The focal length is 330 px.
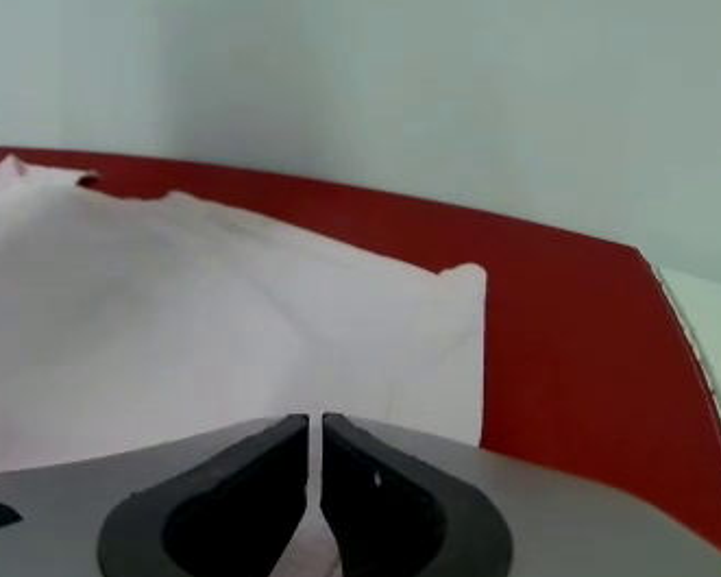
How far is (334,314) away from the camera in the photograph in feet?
0.560

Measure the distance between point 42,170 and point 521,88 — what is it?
0.571m

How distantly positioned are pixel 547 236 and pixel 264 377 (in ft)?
0.769

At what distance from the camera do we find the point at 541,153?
25.0cm

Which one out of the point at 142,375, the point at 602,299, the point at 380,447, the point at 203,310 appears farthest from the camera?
the point at 602,299

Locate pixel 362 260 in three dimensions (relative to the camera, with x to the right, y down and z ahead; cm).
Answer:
(0.2, -1.8, 20.6)

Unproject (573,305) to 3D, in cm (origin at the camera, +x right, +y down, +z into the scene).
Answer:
(13.5, 1.3, 19.6)

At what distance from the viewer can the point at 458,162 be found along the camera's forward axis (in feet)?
0.903

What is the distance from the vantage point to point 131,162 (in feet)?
1.094

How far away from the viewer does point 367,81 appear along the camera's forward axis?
25.0 centimetres

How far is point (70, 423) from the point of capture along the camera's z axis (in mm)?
109

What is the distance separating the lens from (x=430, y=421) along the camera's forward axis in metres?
0.142

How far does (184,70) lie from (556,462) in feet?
1.437

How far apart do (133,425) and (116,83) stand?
426 millimetres

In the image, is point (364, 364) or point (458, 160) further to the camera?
point (458, 160)

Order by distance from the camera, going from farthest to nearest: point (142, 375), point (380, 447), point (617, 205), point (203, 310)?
point (617, 205) → point (203, 310) → point (142, 375) → point (380, 447)

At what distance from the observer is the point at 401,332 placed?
6.72 inches

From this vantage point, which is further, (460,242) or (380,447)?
(460,242)

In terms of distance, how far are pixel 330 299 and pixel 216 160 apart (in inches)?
10.54

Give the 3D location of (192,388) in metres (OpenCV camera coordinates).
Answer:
(-0.071, 0.044, 0.128)

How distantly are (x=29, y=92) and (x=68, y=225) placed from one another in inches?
17.44

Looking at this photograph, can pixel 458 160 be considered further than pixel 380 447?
Yes

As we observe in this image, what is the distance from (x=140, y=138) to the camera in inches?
13.65
